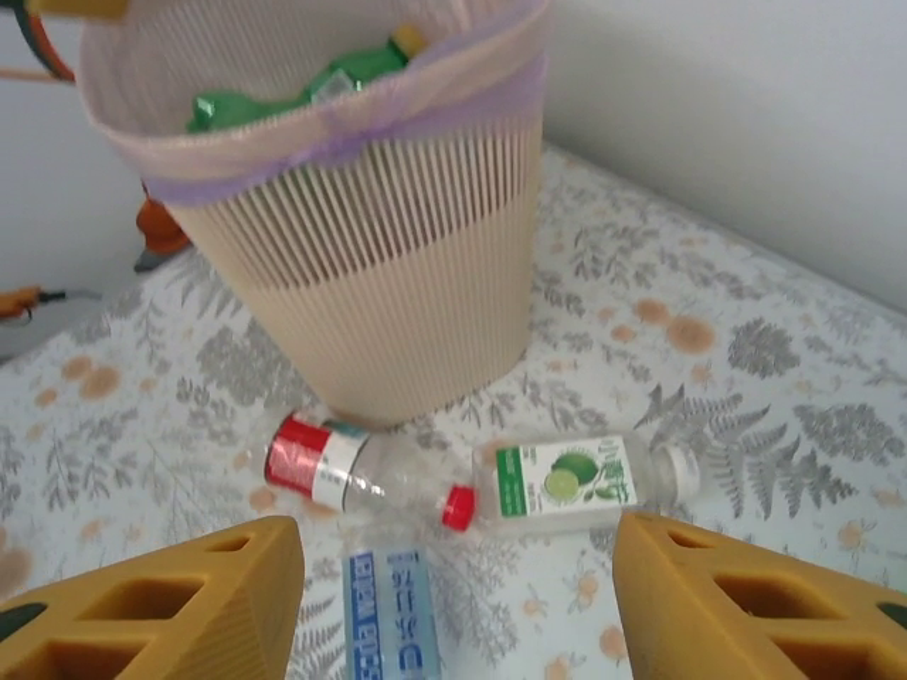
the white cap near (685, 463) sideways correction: right: 16 centimetres
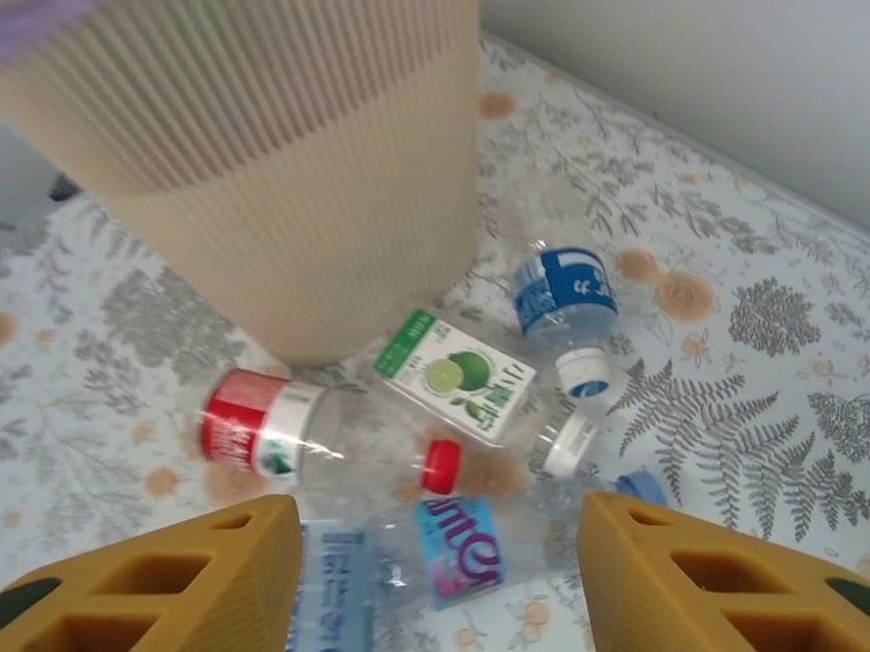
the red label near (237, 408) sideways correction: left: 12 centimetres
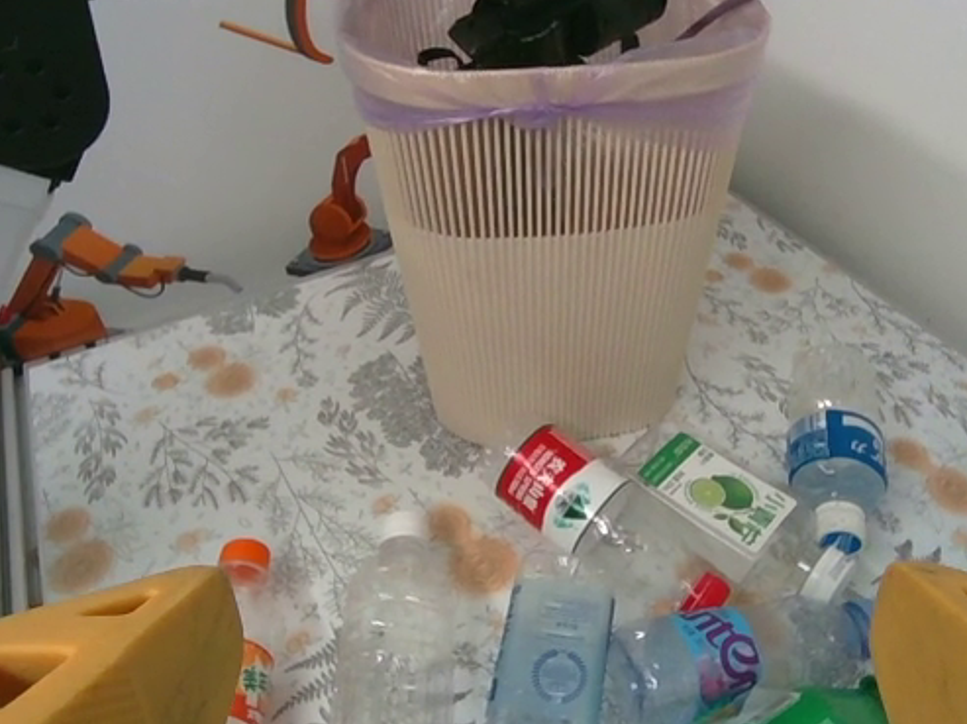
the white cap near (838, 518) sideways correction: right: 18 centimetres
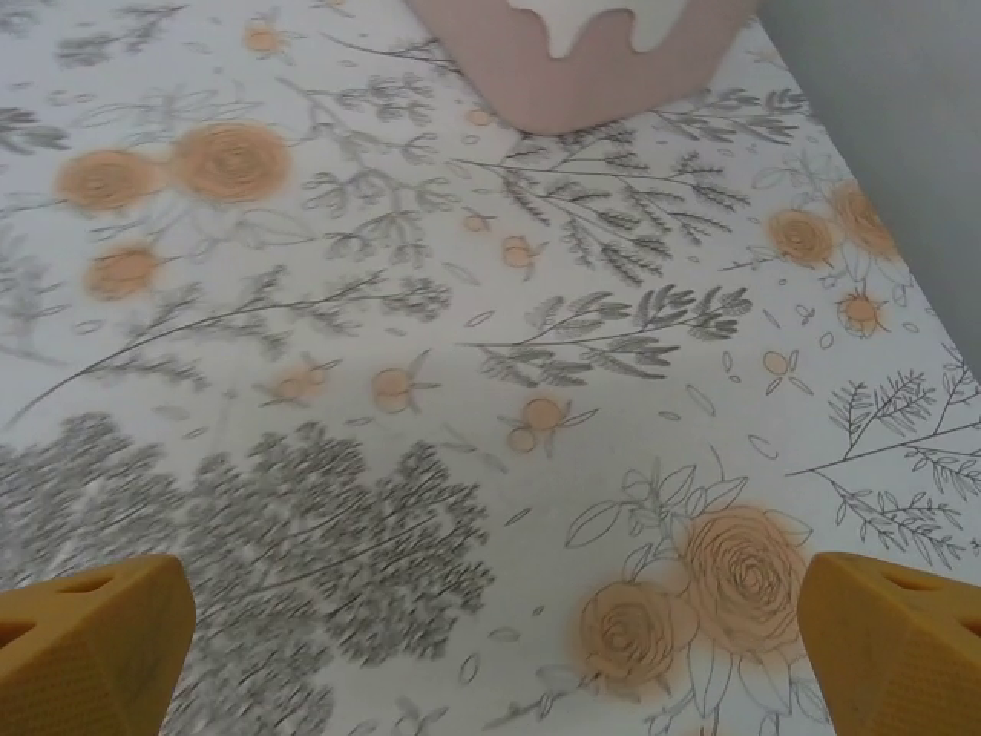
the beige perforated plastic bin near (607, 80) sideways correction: right: 4 centimetres
